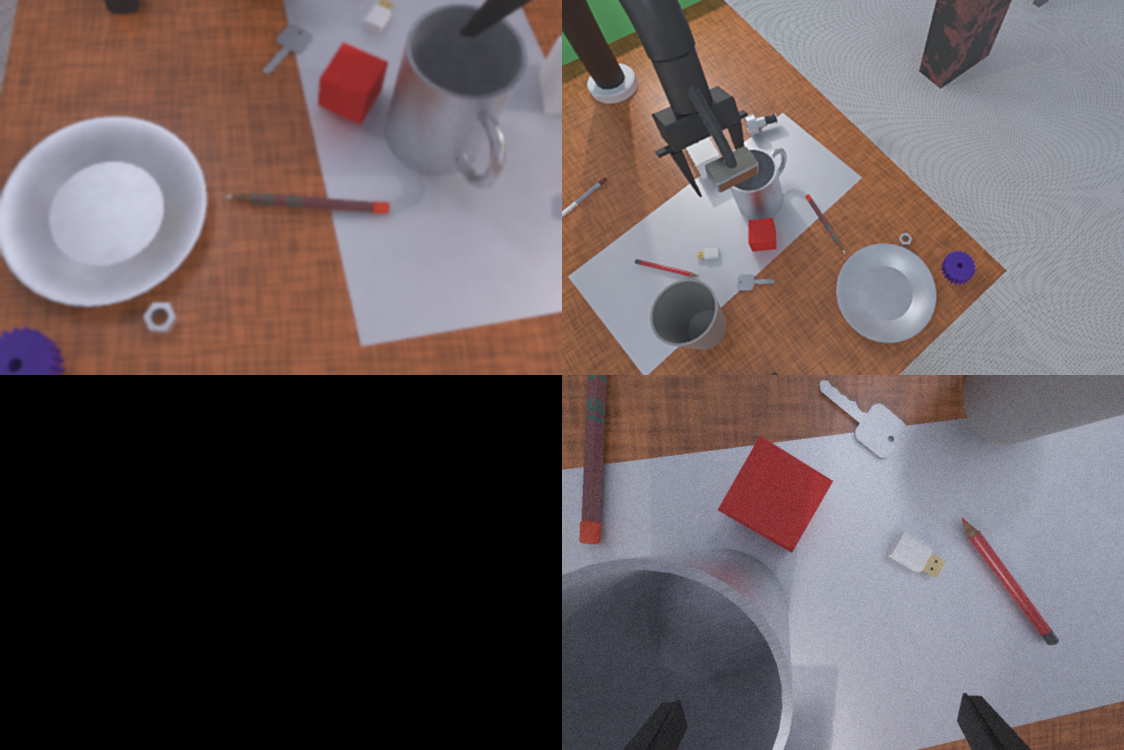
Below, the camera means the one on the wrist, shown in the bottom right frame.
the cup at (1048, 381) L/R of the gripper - Right.
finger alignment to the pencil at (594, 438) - Left: 119 millimetres / up: 65 millimetres.
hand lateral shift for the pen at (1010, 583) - Right: 124 millimetres.
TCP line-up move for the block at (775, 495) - Left: 20 millimetres / up: 41 millimetres.
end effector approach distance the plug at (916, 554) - 113 millimetres.
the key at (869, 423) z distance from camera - 180 millimetres.
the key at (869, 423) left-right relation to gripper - Right.
